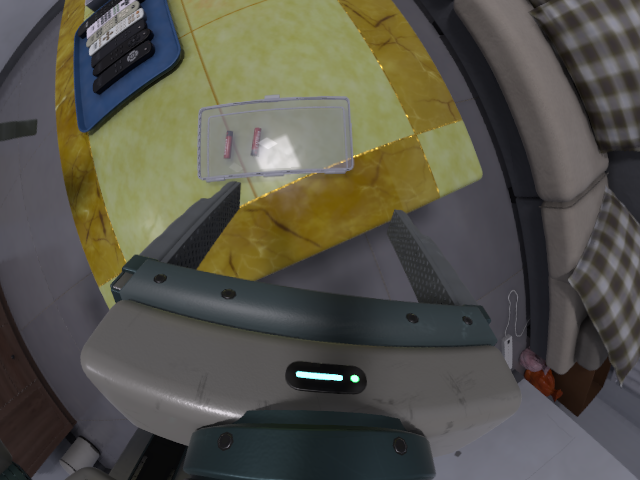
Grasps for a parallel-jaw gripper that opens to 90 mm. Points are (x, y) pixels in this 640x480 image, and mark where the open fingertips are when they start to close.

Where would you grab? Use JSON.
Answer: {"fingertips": [[262, 186], [268, 164]]}

